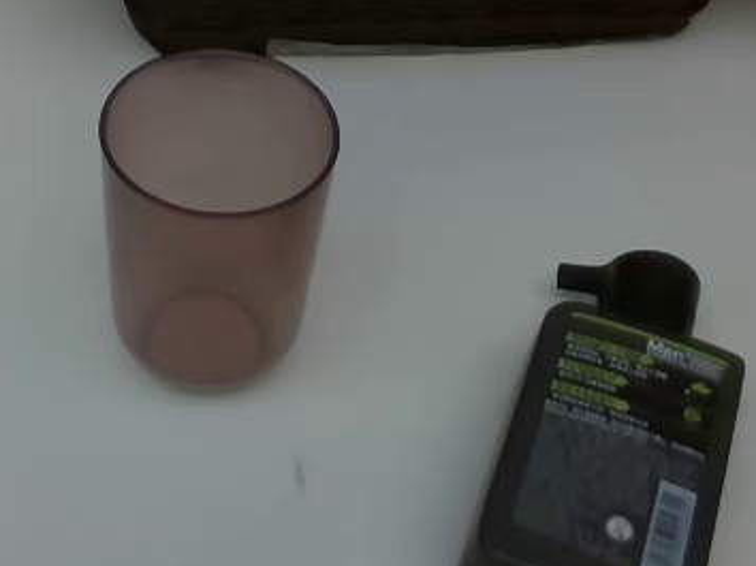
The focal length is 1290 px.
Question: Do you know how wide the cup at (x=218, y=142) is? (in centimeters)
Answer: 6.3

